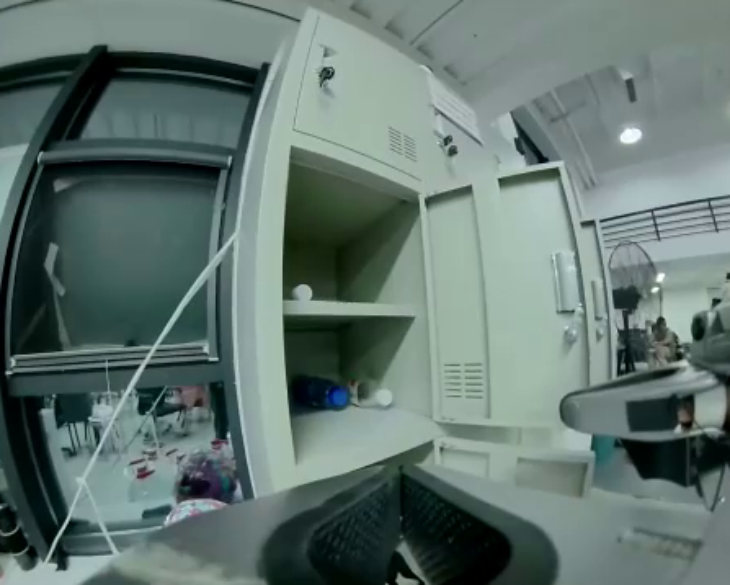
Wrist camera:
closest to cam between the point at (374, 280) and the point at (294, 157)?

point at (294, 157)

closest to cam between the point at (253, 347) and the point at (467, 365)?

point at (253, 347)

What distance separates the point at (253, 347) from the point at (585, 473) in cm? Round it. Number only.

46

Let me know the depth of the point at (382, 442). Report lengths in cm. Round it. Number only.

30

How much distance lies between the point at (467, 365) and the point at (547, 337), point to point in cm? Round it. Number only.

13

